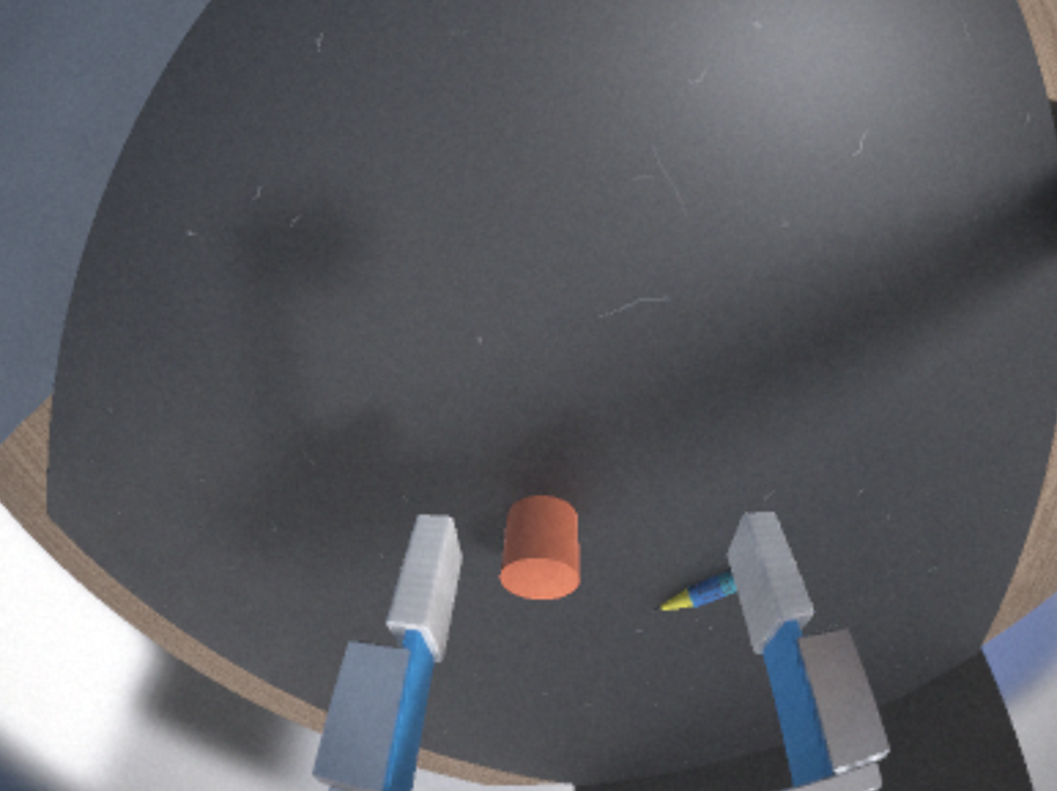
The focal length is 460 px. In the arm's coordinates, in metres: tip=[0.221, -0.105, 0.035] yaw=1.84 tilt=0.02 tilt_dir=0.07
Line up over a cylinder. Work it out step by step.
Cylinder: at (540, 548)
Where the gripper would land: (587, 372)
Error right in the image ≈ -0.019 m
Error up in the image ≈ -0.072 m
Image right, in the arm's axes = (cos(yaw), sin(yaw)) = (cos(1.84), sin(1.84)) = (-0.266, 0.964)
Image up, in the arm's axes = (-sin(yaw), cos(yaw)) = (-0.964, -0.266)
Move = error right × image right + error up × image up = -0.019 × (-0.266, 0.964) + (-0.072) × (-0.964, -0.266) = (0.074, 0.001) m
Goal = tip + move = (0.221, -0.105) + (0.074, 0.001) = (0.295, -0.104) m
Length of the move = √(0.074² + 0.001²) = 0.074 m
Lined up already (within 0.02 m)? 0.074 ≥ 0.02, so no
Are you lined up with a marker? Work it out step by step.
Marker: at (702, 592)
Where the gripper would land: (587, 372)
Error right in the image ≈ 0.077 m
Error up in the image ≈ -0.151 m
Image right, in the arm's axes = (cos(yaw), sin(yaw)) = (cos(1.84), sin(1.84)) = (-0.266, 0.964)
Image up, in the arm's axes = (-sin(yaw), cos(yaw)) = (-0.964, -0.266)
Move = error right × image right + error up × image up = 0.077 × (-0.266, 0.964) + (-0.151) × (-0.964, -0.266) = (0.125, 0.114) m
Goal = tip + move = (0.221, -0.105) + (0.125, 0.114) = (0.346, 0.009) m
Length of the move = √(0.125² + 0.114²) = 0.169 m
Lined up (within 0.02 m)? 0.169 ≥ 0.02, so no
